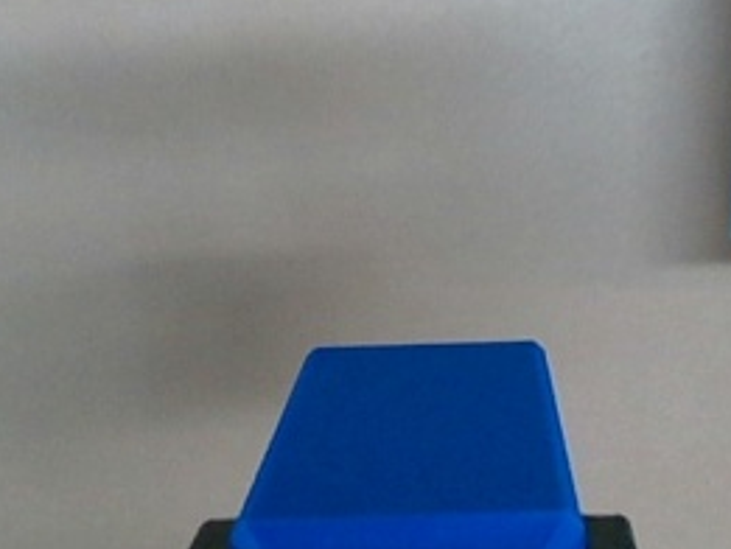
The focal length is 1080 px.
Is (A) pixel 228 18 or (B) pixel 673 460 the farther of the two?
(B) pixel 673 460

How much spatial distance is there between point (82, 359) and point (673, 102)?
0.23 m

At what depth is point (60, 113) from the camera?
37.6cm

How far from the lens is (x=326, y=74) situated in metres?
0.36

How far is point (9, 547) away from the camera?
41.5 centimetres

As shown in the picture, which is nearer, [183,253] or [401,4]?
[401,4]

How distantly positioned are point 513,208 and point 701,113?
7.2 cm

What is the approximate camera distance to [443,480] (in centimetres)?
15.3

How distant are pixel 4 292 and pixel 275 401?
0.10 metres

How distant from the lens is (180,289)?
0.39 meters

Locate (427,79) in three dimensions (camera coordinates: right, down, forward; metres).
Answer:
(0.021, -0.066, 0.363)

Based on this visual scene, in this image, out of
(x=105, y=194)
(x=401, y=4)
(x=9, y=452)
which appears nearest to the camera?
(x=401, y=4)

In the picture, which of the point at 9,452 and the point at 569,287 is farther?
the point at 9,452

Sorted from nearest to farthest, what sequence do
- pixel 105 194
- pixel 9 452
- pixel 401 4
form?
pixel 401 4 → pixel 105 194 → pixel 9 452

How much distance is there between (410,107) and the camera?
0.36m

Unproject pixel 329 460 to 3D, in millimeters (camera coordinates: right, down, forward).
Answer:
(-5, 27, 161)

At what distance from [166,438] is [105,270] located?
6.4cm

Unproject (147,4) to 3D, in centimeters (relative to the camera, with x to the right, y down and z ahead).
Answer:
(-7.3, -9.1, 36.5)

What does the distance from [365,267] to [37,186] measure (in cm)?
11.5

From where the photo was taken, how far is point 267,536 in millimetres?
142

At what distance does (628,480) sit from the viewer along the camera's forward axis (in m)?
0.39

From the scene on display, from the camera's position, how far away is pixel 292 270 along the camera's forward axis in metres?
0.38

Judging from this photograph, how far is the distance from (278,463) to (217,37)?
23.4 cm
